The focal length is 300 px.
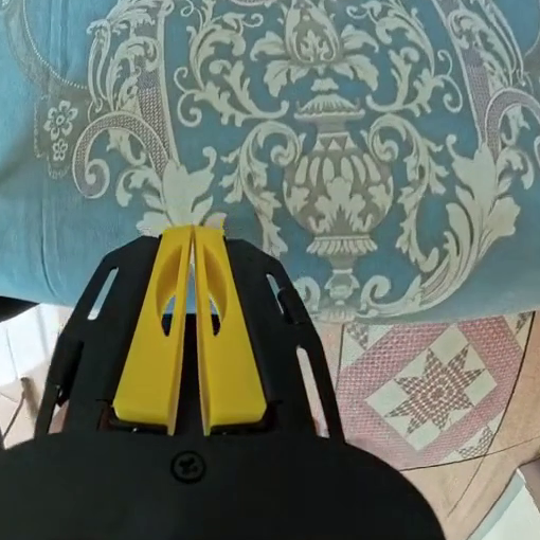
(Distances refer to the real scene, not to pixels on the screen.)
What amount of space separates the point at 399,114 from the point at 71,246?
0.853 feet

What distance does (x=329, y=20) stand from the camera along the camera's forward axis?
0.165 m

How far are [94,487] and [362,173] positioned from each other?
0.637 ft

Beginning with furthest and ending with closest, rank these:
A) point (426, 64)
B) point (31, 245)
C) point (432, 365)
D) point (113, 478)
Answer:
point (432, 365), point (31, 245), point (426, 64), point (113, 478)

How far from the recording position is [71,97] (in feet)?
0.599

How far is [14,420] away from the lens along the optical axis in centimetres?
94.6

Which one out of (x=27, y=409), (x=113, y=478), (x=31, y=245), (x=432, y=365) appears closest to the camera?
(x=113, y=478)

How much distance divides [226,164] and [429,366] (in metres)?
0.823

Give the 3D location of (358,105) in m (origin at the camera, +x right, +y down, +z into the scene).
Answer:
(0.063, -0.103, 0.174)

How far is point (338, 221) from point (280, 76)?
10.3 centimetres

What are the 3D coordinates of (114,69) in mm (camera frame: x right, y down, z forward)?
(-115, -159, 177)

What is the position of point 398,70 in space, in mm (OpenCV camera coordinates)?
(95, -128, 168)

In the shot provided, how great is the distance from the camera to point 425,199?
18.1cm

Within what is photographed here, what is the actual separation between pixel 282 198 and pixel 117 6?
22.3 cm

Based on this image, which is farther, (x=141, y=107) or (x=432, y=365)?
(x=432, y=365)

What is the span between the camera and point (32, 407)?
93.9 centimetres

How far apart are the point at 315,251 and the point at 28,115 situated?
0.912 feet

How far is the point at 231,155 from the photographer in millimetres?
182

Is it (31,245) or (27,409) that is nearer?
(31,245)

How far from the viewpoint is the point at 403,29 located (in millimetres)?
162

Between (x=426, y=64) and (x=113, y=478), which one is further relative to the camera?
(x=426, y=64)

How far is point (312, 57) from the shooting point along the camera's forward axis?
0.170 metres

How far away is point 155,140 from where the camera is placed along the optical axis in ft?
0.601
